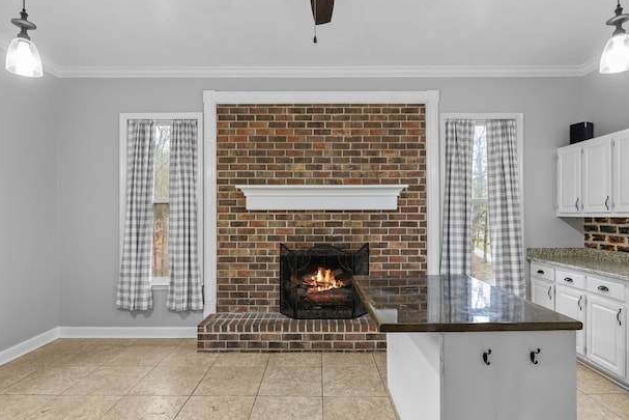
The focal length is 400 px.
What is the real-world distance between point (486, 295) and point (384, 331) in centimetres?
85

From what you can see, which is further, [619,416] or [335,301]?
[335,301]

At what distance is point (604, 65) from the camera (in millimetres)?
2123

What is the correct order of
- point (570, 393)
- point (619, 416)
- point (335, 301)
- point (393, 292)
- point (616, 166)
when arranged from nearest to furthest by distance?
1. point (570, 393)
2. point (393, 292)
3. point (619, 416)
4. point (616, 166)
5. point (335, 301)

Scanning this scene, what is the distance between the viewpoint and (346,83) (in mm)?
4258

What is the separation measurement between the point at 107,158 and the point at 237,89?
1.56 metres

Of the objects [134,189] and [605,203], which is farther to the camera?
[134,189]

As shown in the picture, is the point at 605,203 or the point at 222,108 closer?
the point at 605,203

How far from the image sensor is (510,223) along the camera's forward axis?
13.7ft

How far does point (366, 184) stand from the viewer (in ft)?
13.9

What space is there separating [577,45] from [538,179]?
1.33 m

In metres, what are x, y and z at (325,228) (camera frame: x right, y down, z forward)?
(0.12, 0.20, 4.23)

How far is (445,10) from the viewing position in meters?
3.05

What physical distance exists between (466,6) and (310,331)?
9.90 feet

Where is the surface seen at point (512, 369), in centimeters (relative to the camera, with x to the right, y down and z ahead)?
(82, 66, 167)

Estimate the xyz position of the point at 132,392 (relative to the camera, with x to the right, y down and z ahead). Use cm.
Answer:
(-135, 135, 300)

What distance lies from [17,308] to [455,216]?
4.31m

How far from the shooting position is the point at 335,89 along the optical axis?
14.0 feet

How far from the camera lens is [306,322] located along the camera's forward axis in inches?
156

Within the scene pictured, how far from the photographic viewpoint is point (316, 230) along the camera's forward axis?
423cm

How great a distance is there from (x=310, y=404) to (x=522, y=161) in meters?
3.24

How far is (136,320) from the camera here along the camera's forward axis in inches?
169

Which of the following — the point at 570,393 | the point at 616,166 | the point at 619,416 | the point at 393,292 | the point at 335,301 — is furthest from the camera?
the point at 335,301
